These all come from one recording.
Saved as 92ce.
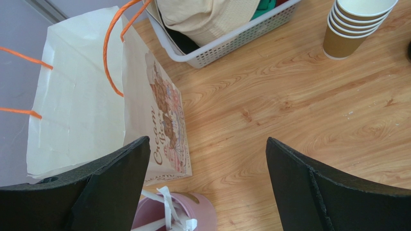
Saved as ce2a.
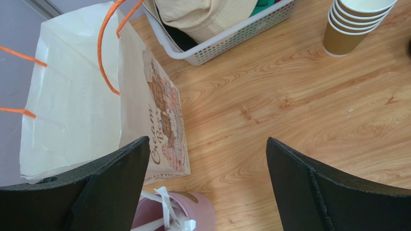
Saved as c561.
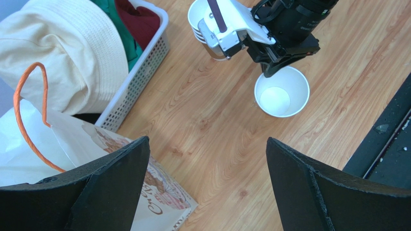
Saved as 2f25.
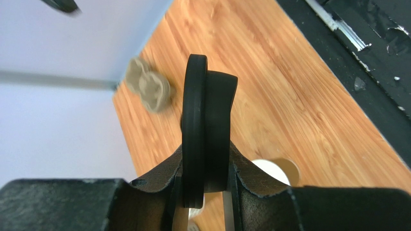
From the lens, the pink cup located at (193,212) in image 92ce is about thirty centimetres away.
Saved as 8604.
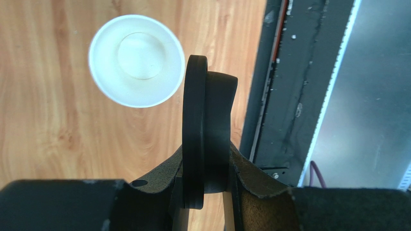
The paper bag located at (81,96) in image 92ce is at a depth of thirty-three centimetres.
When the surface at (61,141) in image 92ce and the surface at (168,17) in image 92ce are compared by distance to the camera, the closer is the surface at (61,141) in image 92ce.
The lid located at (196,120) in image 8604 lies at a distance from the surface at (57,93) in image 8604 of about twenty-seven centimetres.
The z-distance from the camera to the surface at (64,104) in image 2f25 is seventy-five centimetres.
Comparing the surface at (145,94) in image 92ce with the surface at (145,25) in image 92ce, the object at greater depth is the surface at (145,25) in image 92ce.
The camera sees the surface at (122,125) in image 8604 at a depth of thirty-one centimetres.
